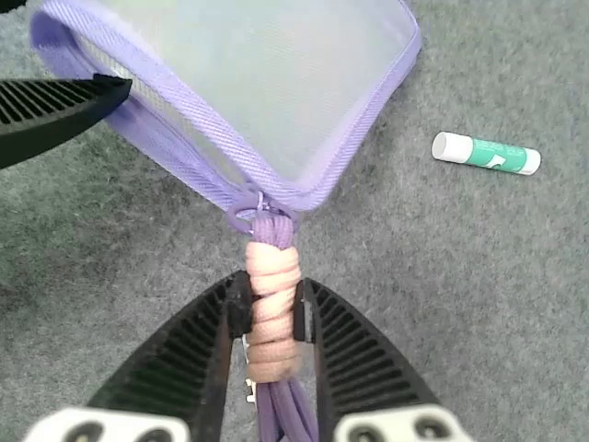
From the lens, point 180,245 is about 271 mm away.
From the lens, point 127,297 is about 265 mm away.
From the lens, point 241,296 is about 118 mm away.
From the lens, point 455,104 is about 308 mm away.
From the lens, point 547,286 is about 328 mm away.
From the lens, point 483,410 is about 322 mm away.
